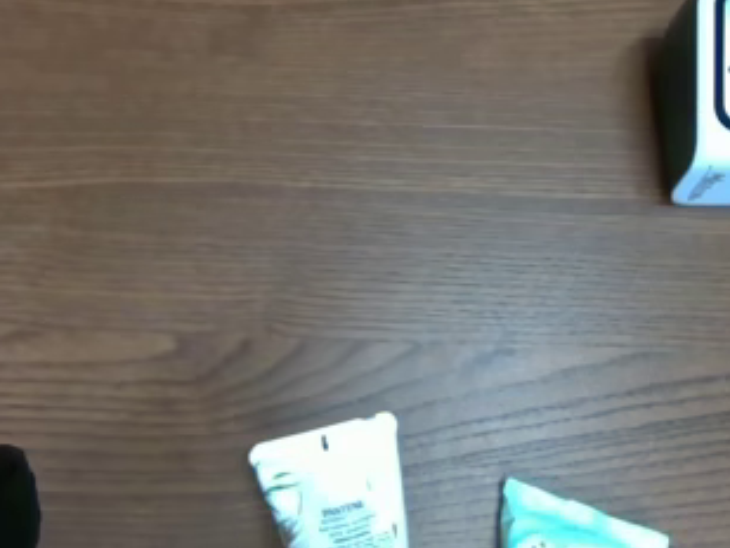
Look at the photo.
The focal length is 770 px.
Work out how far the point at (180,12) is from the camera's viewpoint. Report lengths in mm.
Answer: 478
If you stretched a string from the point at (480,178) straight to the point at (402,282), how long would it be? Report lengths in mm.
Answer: 81
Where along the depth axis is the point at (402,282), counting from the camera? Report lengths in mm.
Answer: 445
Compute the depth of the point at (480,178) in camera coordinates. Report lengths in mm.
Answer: 462
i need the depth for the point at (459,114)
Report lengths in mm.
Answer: 471
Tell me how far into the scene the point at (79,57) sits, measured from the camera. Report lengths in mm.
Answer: 468
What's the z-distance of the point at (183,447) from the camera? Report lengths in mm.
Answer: 419
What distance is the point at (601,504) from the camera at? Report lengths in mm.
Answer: 421
